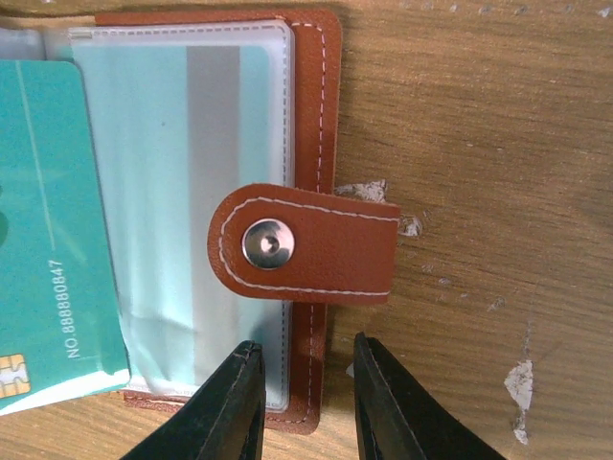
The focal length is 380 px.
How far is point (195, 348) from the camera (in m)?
0.098
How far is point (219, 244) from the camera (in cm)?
7.0
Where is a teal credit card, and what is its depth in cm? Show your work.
Position in the image: (62, 350)
Edges: (64, 62), (64, 399)
Span in the image = 399 - 62 = 337 px
True span ≈ 8.5 cm
Distance from the camera = focal length × true span / span in the image = 380 × 8.5 / 337 = 9.6 cm
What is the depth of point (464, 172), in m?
0.085
